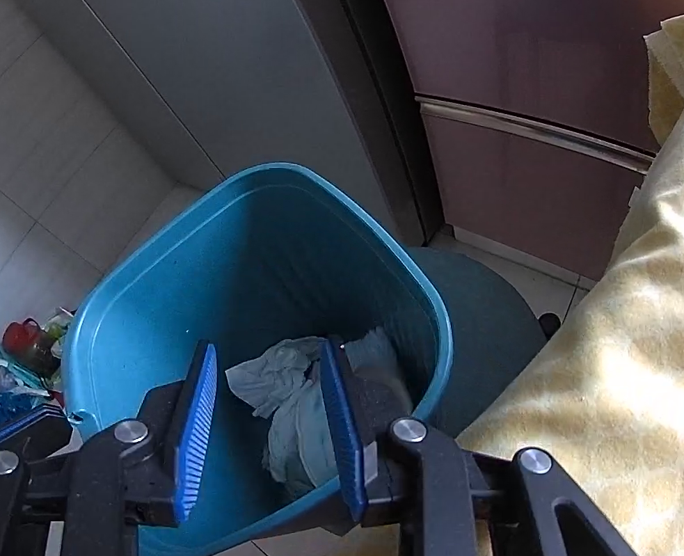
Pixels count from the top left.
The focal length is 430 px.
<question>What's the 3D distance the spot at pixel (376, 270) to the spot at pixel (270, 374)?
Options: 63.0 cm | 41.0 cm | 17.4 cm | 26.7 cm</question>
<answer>17.4 cm</answer>
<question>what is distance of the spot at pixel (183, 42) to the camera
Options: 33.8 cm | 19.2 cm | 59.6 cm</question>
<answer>59.6 cm</answer>
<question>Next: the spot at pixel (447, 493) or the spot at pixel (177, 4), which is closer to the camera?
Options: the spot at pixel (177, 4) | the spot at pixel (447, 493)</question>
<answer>the spot at pixel (447, 493)</answer>
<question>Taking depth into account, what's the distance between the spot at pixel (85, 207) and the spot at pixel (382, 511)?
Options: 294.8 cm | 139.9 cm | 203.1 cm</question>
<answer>139.9 cm</answer>
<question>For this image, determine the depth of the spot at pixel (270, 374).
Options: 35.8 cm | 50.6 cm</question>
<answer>35.8 cm</answer>
